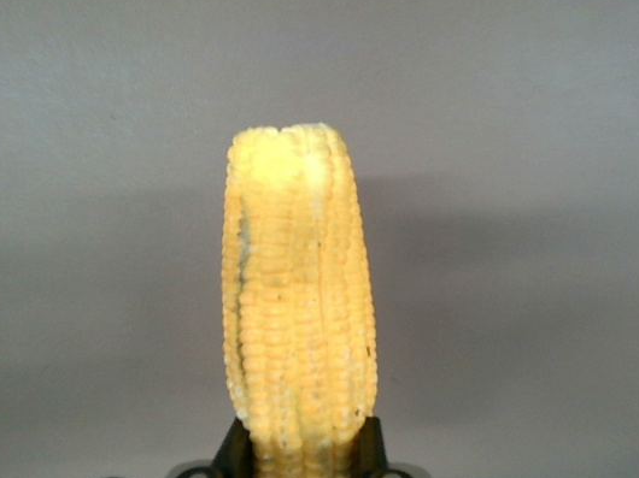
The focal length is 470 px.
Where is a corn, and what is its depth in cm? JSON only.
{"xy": [298, 317], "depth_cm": 13.6}
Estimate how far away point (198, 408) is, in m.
0.293
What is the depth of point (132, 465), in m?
0.298
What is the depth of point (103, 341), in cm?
27.7
